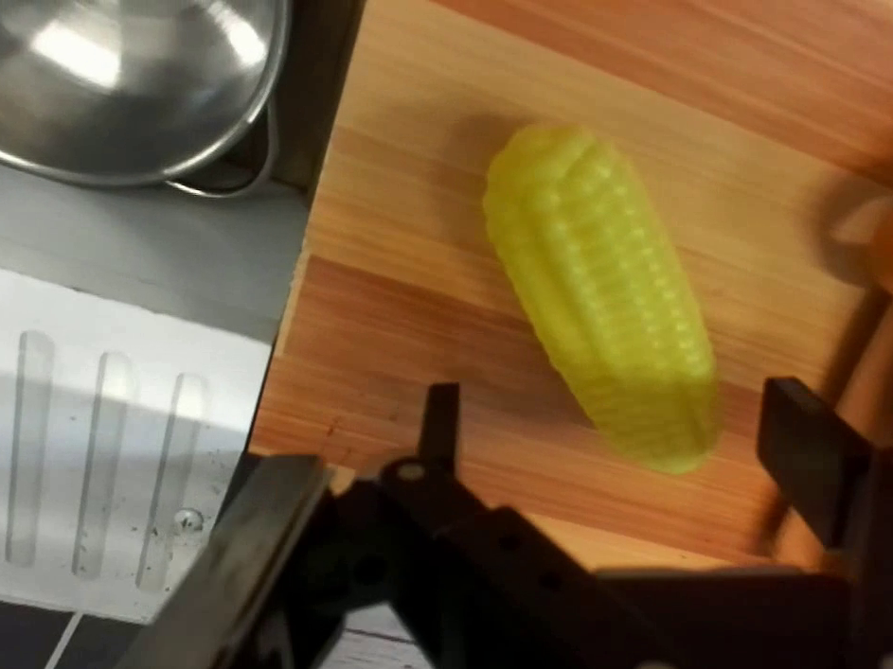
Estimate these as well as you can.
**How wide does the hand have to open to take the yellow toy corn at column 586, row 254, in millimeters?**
32 millimeters

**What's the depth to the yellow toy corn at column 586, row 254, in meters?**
0.129 meters

